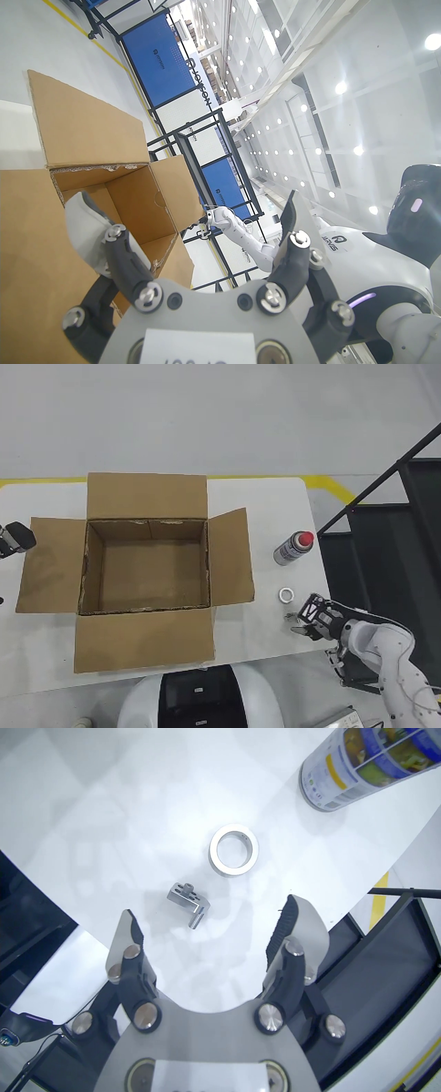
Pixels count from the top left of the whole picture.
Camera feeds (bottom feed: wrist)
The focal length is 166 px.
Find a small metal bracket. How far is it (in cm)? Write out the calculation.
Position in the image: (187, 897)
Edge pixels: (171, 887), (202, 917)
Size in the image = √((202 - 171)² + (917 - 887)²) = 43 px
Actual size ≈ 4.2 cm
Depth = focal length × actual size / size in the image = 166 × 4.2 / 43 = 16.2 cm
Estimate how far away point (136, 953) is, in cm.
8.4
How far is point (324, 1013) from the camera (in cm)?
7.0
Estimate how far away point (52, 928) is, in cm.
47.1
